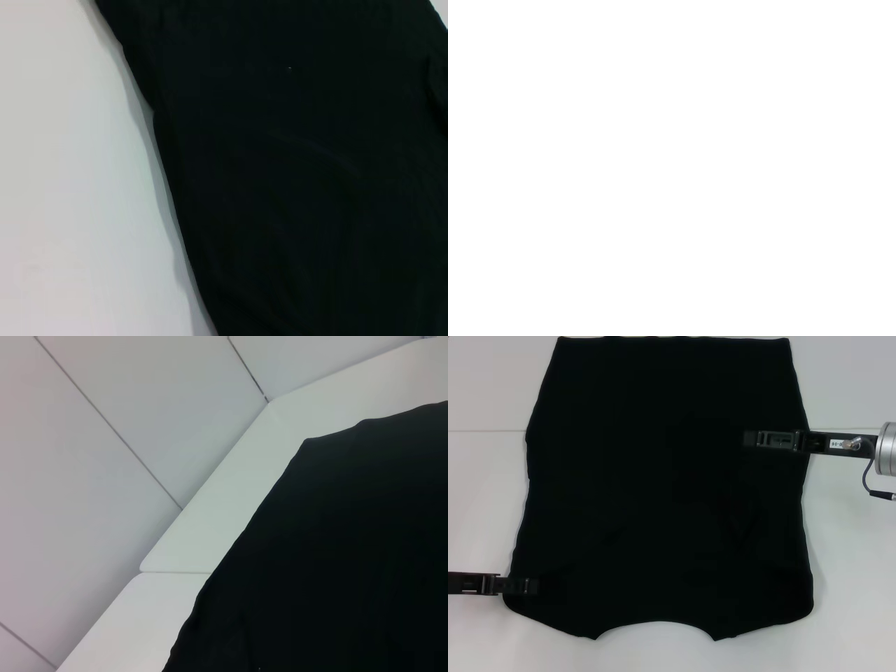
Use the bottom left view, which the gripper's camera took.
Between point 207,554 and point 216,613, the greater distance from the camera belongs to point 207,554.
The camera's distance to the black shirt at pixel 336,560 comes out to 18.9 inches.
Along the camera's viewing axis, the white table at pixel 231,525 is 28.0 inches out.
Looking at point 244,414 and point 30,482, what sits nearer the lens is point 30,482.
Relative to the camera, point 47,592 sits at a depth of 30.2 inches.
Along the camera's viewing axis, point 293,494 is 25.8 inches out.
